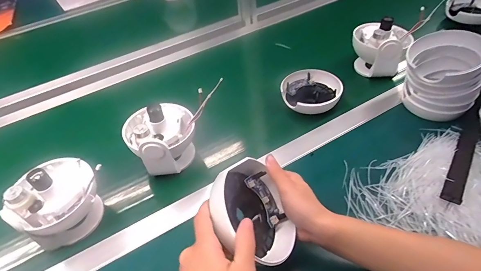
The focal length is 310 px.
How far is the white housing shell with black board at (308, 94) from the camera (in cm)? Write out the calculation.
Edge pixels: (280, 90), (343, 90)
Actual size: about 12.8 cm
Apparent size = 343 - 280 = 63 px
Depth = focal length * actual size / apparent size = 310 * 12.8 / 63 = 63.0 cm
